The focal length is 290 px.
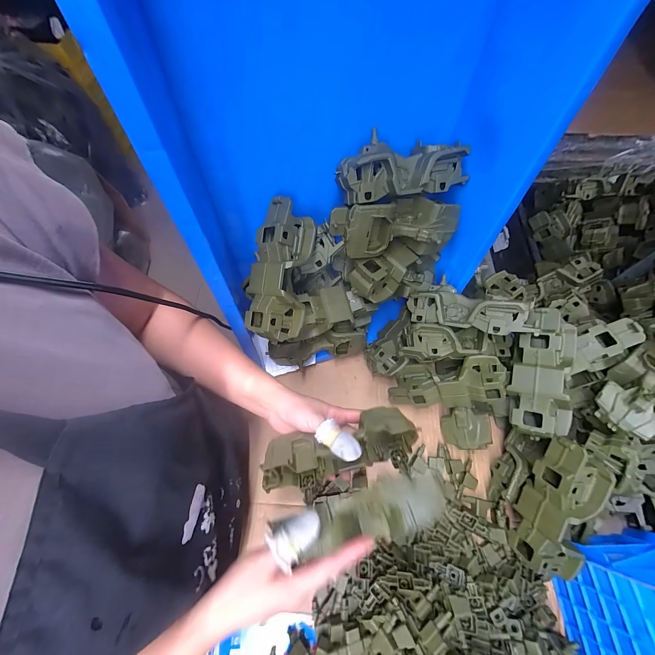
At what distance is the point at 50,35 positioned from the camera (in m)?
1.426

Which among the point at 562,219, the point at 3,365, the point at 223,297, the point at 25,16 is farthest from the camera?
the point at 25,16

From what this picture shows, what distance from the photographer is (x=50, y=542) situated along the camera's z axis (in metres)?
0.145

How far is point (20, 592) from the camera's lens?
0.440ft

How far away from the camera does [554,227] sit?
2.322ft

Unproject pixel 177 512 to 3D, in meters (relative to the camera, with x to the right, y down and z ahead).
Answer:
(-0.117, 0.145, 0.225)

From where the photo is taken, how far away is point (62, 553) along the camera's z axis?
149mm

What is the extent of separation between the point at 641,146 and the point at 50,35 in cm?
265.8

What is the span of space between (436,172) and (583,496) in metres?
0.465

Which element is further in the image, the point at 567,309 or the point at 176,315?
the point at 567,309

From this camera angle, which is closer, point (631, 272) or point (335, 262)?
point (335, 262)

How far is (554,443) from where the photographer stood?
39.8 centimetres

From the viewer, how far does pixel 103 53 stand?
0.159 metres

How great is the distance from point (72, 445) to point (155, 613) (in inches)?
5.35

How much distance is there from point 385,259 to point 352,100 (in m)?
0.214

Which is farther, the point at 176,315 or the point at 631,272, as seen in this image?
the point at 631,272

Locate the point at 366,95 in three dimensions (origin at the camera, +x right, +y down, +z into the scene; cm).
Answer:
(5.0, -29.7, 36.8)

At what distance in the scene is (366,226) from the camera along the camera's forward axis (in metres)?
0.390

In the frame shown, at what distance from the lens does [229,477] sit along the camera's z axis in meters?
0.349

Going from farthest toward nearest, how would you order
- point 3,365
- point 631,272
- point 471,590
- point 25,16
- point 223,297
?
point 25,16, point 631,272, point 471,590, point 223,297, point 3,365

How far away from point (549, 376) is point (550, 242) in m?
0.484

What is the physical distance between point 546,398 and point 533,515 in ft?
0.539

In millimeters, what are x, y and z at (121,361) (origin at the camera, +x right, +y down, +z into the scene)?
(-142, 23, 198)
